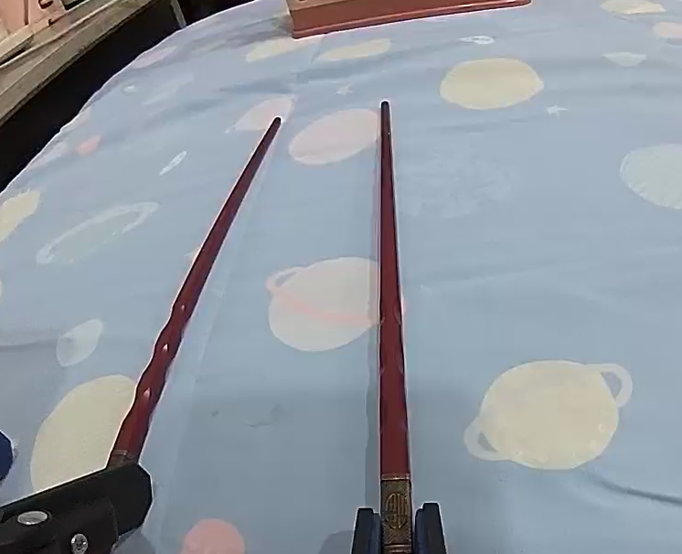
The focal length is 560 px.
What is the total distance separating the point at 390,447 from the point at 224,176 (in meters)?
0.180

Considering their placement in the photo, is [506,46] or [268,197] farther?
[506,46]

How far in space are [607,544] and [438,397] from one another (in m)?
0.059

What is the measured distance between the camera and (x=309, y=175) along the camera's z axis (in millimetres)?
247

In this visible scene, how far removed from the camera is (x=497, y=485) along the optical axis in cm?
12.2

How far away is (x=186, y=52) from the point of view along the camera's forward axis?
1.613ft

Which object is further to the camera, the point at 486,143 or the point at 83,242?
the point at 83,242

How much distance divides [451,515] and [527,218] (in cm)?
11.0

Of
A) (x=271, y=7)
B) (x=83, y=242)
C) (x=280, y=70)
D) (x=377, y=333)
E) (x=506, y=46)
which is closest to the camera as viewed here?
(x=377, y=333)

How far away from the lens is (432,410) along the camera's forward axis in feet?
0.468

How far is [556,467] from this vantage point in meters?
0.120

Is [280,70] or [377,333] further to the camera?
[280,70]

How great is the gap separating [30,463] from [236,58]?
0.347m

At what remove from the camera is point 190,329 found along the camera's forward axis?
0.195 meters

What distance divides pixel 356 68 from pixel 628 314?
9.29 inches

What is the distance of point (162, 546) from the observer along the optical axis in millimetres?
134

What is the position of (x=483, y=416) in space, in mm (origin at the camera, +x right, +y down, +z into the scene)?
(36, 35, 137)

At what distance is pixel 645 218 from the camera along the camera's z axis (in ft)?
0.572

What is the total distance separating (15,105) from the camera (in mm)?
417

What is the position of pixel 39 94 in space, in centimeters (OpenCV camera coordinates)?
(-28.6, -18.5, 46.8)

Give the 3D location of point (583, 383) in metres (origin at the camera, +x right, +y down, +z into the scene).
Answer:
(0.063, 0.026, 0.135)

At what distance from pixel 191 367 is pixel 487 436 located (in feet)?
0.323

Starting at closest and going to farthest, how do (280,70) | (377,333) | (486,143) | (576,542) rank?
(576,542) → (377,333) → (486,143) → (280,70)
